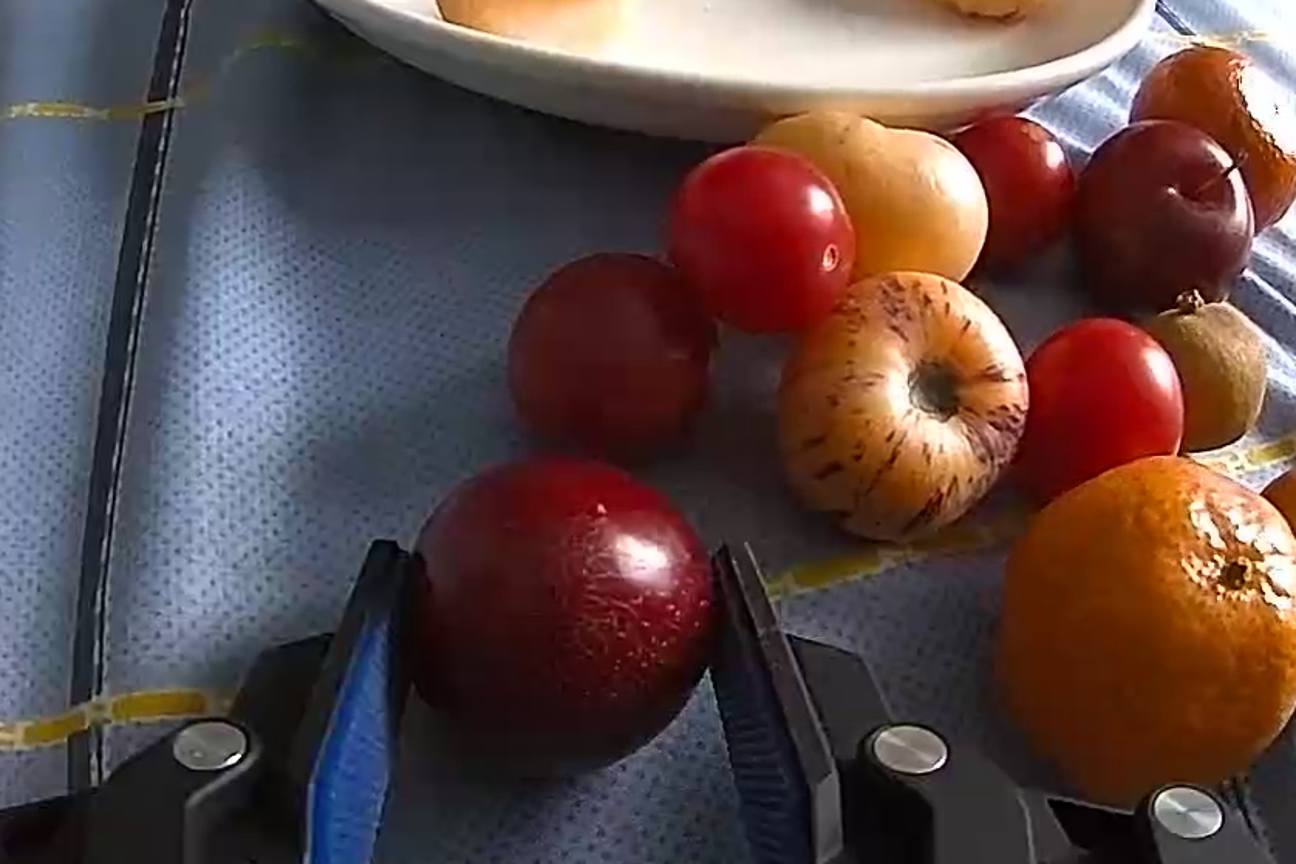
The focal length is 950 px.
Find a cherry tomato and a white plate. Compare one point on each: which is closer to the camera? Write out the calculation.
Cherry tomato: at (760, 227), depth: about 12.4 cm
White plate: at (777, 3), depth: about 23.4 cm
Comparison: 12.4 < 23.4
Answer: cherry tomato
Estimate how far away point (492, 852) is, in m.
0.109
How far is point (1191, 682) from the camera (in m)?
0.087
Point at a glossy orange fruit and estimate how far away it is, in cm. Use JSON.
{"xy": [1207, 87], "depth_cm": 16.8}
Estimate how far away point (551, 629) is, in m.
0.096
